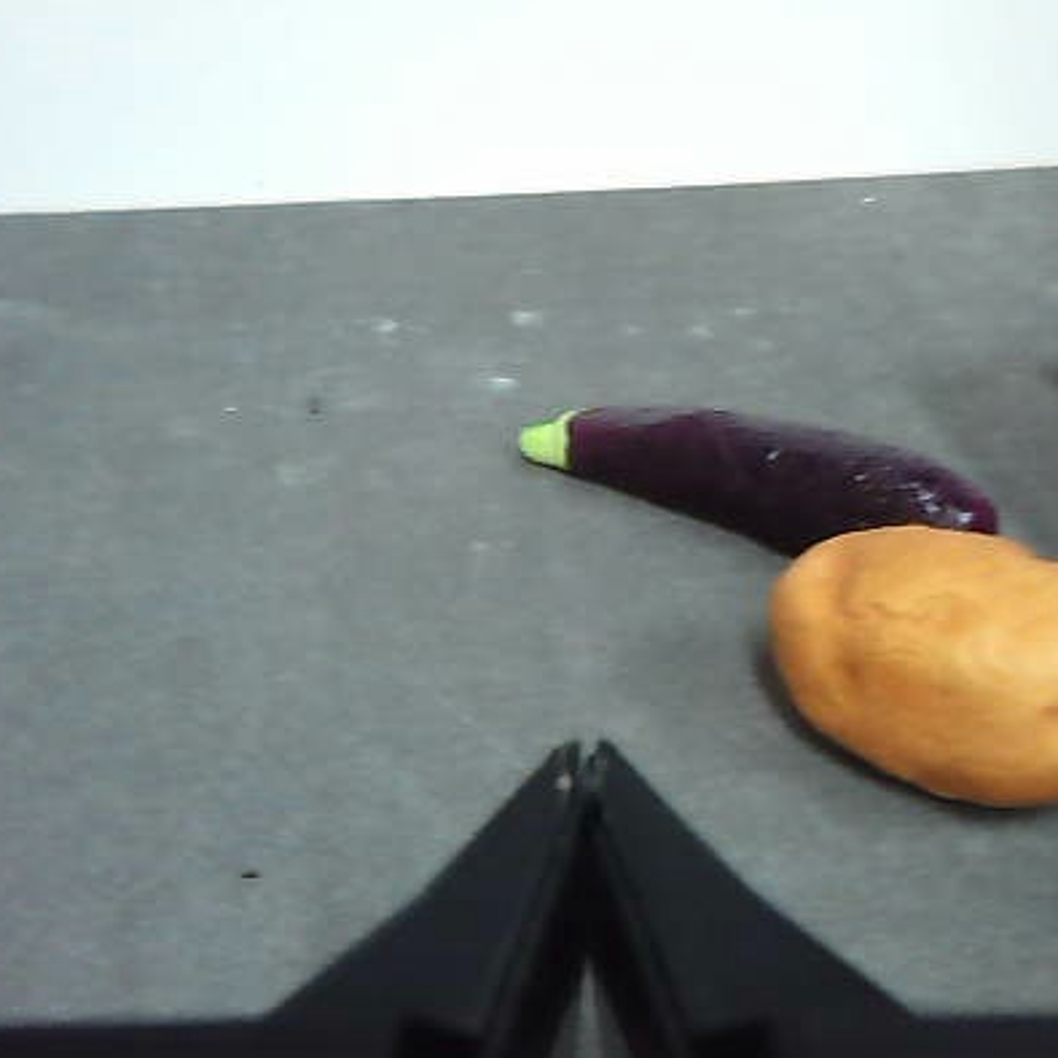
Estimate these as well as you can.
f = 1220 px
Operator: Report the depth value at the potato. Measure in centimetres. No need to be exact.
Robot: Roughly 27 centimeters from the viewpoint.
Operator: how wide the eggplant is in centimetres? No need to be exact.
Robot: Somewhere near 4 centimeters.
